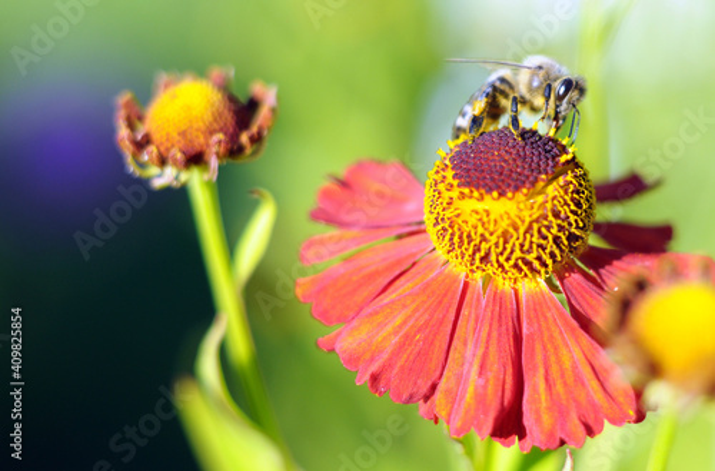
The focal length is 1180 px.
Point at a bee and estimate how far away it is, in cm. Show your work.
Location: (522, 95)
Endpoints: (462, 108), (585, 85)
Apparent span = sqrt((585 - 462)**2 + (108 - 85)**2) = 125 px
True span ~ 1.5 cm
Depth = focal length * true span / apparent span = 1180 * 1.5 / 125 = 14.2 cm
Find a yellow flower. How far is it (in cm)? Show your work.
Location: (192, 126)
Endpoints: (117, 142), (275, 108)
Apparent span = sqrt((275 - 117)**2 + (142 - 108)**2) = 162 px
True span ~ 1.8 cm
Depth = focal length * true span / apparent span = 1180 * 1.8 / 162 = 13.1 cm
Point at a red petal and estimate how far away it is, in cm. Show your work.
Location: (485, 368)
Endpoints: (481, 437), (492, 281)
Apparent span = sqrt((492 - 481)**2 + (437 - 281)**2) = 156 px
True span ~ 1.5 cm
Depth = focal length * true span / apparent span = 1180 * 1.5 / 156 = 11.3 cm
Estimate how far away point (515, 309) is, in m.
0.118
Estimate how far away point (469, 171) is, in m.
0.118
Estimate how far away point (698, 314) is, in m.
0.091
